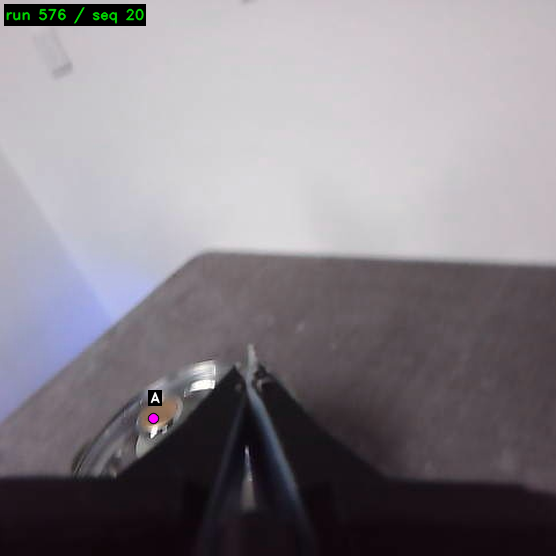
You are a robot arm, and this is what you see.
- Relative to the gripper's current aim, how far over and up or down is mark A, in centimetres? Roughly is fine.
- 9 cm left / 23 cm down
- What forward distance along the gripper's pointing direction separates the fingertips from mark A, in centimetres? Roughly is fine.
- approx. 29 cm
